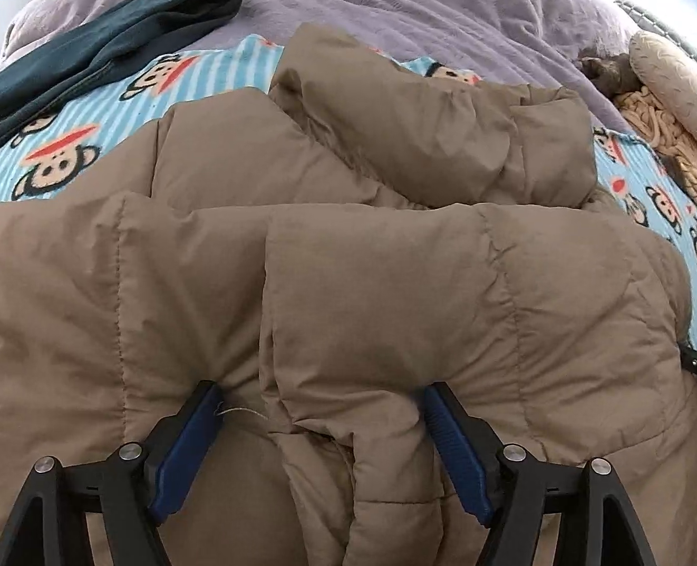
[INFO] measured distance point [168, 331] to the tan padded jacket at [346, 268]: 0.060 m
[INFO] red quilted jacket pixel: no red quilted jacket in view
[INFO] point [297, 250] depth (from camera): 0.097 m
